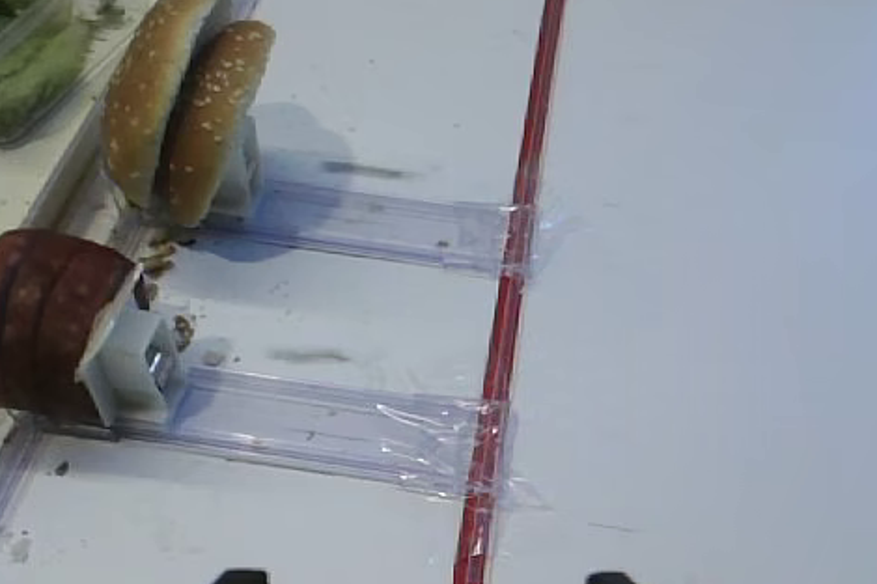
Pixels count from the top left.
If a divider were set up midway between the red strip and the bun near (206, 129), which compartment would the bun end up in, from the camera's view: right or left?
Left
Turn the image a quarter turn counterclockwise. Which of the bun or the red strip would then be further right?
The red strip
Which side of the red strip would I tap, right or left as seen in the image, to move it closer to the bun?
Right
